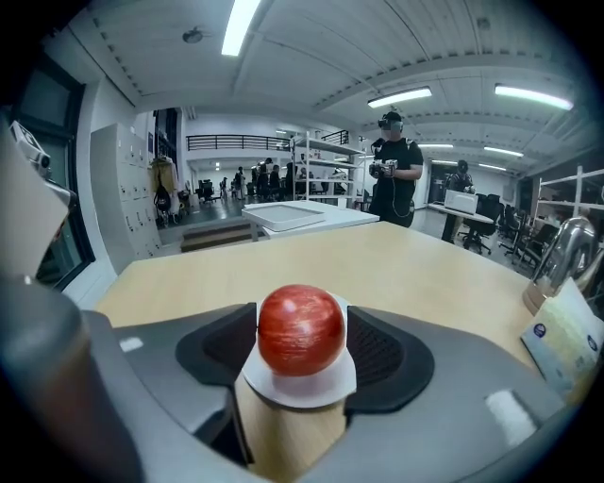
Query: The surface at (207, 283): less than 0.1 metres from camera? Answer yes or no.
Result: no
Query: The surface at (434, 258): less than 0.15 metres from camera? Answer yes or no.
Result: no
Query: The surface at (310, 158): less than 4.1 metres from camera? Answer yes or no.
Result: yes
Query: The surface at (315, 241): less than 0.21 metres from camera? Answer yes or no.
Result: no
Query: The surface at (188, 199): less than 11 metres from camera? Answer yes or no.
Result: yes
